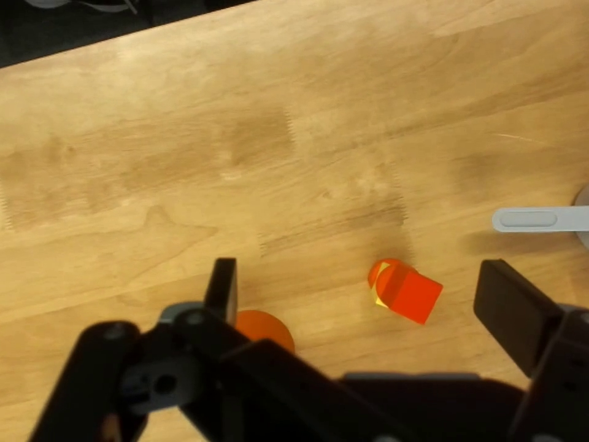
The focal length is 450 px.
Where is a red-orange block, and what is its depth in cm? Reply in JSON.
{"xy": [405, 290], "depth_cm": 32.1}
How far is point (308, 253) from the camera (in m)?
0.405
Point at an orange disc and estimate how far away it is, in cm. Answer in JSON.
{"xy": [257, 324], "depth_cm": 38.2}
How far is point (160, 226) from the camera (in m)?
0.407
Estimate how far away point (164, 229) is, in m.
0.407
